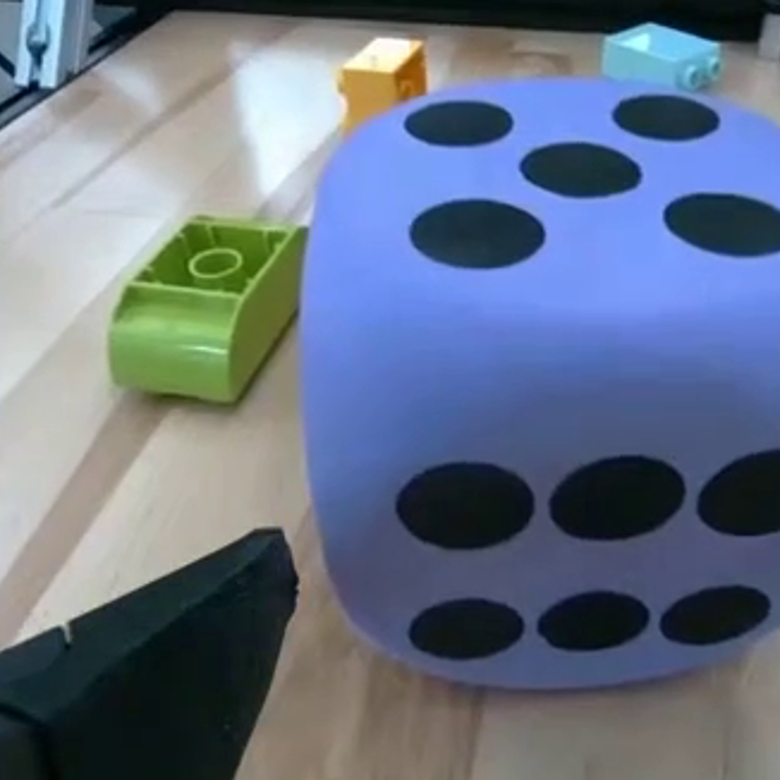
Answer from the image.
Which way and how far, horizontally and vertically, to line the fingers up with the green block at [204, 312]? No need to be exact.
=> left: 8 cm; up: 2 cm
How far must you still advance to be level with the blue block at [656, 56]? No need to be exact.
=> about 26 cm
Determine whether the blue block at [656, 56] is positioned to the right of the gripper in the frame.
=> yes
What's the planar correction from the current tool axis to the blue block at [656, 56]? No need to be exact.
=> right: 5 cm; up: 9 cm
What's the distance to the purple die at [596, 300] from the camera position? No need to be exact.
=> about 9 cm
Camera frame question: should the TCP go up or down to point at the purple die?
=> up
